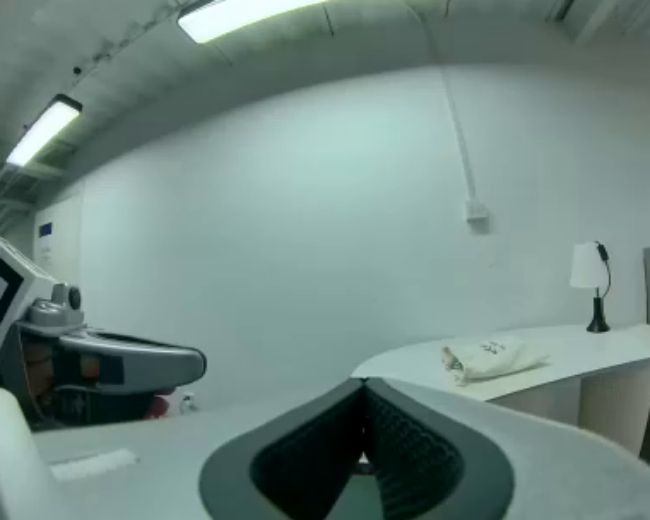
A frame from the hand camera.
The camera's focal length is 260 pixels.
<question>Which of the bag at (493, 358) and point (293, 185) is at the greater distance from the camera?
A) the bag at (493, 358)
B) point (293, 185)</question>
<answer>B) point (293, 185)</answer>
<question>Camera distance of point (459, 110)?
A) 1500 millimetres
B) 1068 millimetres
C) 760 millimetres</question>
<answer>B) 1068 millimetres</answer>
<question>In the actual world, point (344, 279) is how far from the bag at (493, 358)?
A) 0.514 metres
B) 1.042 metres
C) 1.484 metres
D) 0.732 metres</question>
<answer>D) 0.732 metres</answer>
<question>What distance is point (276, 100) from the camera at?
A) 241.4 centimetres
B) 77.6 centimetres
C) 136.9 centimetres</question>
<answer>C) 136.9 centimetres</answer>
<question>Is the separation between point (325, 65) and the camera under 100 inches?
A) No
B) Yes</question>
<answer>B) Yes</answer>
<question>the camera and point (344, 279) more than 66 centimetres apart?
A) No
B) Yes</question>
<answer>B) Yes</answer>
